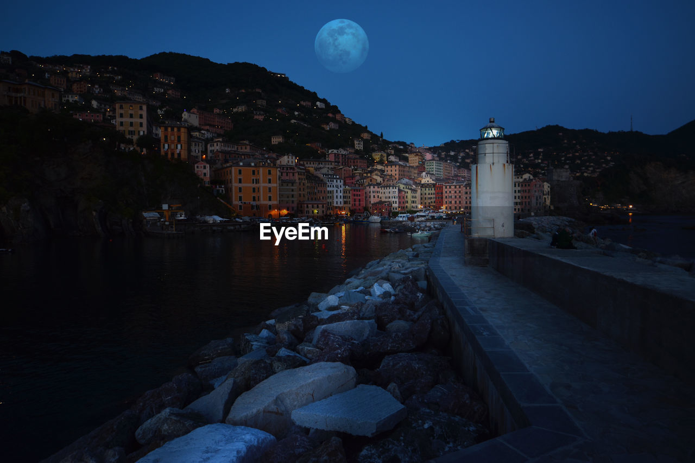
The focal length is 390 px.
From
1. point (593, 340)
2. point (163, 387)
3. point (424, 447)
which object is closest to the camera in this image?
point (424, 447)

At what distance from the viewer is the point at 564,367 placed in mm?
4227

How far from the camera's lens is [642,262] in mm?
6934

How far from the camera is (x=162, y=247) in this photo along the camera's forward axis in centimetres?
4406

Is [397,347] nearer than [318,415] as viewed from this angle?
No

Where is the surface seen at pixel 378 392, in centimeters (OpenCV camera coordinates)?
(38, 195, 469)

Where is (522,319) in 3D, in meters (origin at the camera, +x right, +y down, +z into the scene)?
(2.77, 1.40, 6.16)

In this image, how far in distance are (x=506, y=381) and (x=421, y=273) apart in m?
9.28

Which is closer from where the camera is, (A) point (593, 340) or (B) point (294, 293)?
(A) point (593, 340)

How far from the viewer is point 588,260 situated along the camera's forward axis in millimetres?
6668

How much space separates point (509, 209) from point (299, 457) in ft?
36.1

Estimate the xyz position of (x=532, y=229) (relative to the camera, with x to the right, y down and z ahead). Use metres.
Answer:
(11.61, -0.14, 24.42)

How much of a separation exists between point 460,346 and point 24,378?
10.7 meters

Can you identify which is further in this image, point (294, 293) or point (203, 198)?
point (203, 198)

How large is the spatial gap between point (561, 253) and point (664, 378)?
4008 millimetres

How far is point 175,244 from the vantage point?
47906mm

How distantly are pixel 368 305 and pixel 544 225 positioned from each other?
34.2m

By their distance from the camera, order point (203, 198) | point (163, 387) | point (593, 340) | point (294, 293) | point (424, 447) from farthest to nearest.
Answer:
point (203, 198) > point (294, 293) > point (163, 387) > point (593, 340) > point (424, 447)

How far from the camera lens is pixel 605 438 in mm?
2893

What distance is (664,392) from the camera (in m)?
3.60

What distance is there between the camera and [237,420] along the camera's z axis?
4.85 metres

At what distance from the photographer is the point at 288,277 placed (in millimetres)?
24062

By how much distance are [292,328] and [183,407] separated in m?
3.63
